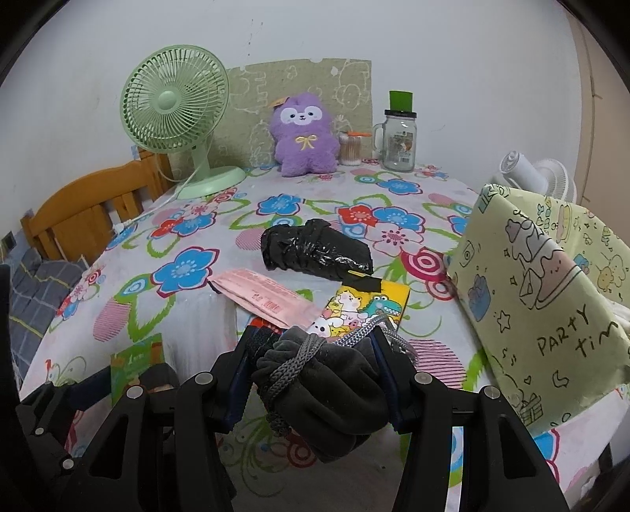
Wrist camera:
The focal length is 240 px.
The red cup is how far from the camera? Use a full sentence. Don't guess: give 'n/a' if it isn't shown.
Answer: n/a
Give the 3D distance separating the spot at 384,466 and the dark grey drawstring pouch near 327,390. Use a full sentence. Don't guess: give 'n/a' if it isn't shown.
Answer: Going straight from the spot at 384,466 to the dark grey drawstring pouch near 327,390 covers 7.3 centimeters.
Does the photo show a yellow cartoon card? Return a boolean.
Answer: true
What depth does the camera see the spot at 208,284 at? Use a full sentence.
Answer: The spot at 208,284 appears at a camera distance of 22.5 centimeters.
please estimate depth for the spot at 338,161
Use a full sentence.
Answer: From the viewpoint of this photo, the spot at 338,161 is 55.0 centimeters away.
